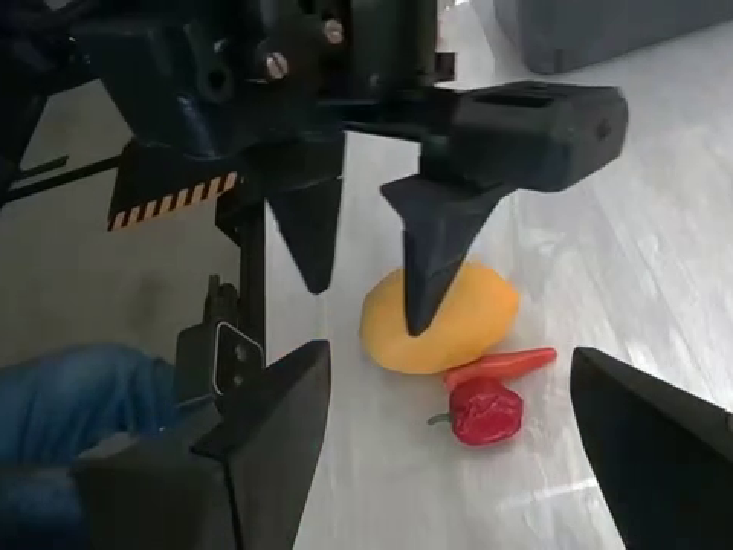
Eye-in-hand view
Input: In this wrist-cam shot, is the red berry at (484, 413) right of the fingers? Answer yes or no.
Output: yes
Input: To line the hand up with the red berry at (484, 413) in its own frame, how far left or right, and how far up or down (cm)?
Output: Move 2.4 centimetres to the right and 8.3 centimetres down.
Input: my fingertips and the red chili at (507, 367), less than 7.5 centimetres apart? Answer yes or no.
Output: no
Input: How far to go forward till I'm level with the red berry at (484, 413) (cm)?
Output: Close to 9.6 centimetres.
